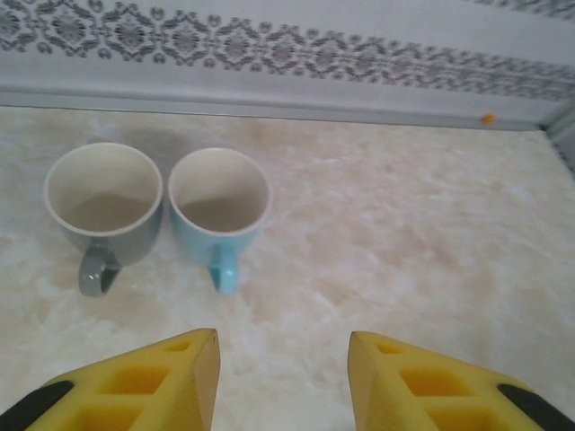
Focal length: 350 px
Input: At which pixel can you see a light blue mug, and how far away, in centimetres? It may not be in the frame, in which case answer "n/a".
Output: <220, 193>, 33 cm
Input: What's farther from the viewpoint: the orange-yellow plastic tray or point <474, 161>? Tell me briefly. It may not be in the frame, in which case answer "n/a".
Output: n/a
